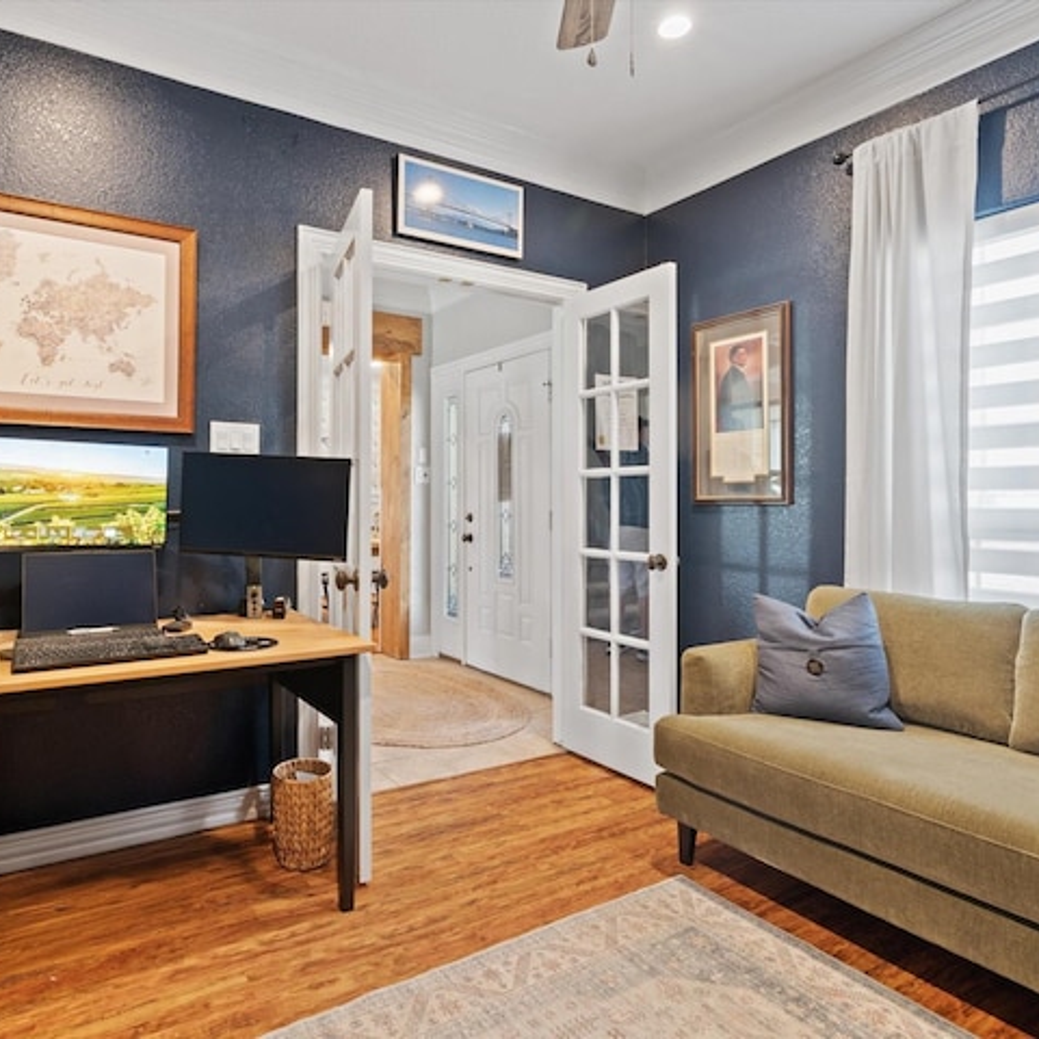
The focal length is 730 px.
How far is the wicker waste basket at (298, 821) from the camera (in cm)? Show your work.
Endpoints: (304, 757), (303, 872)
Actual size ~ 36.1 cm
Size in pixels = sqrt((304 - 303)**2 + (872 - 757)**2) = 115 px
Depth = focal length * actual size / size in pixels = 730 * 36.1 / 115 = 229.2 cm
